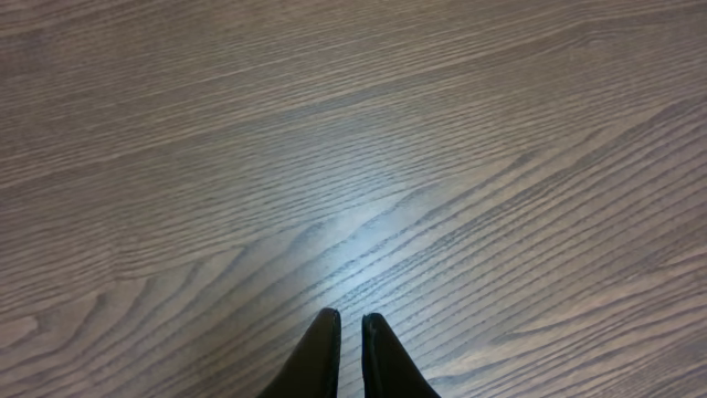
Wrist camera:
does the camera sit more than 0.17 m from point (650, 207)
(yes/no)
Yes.
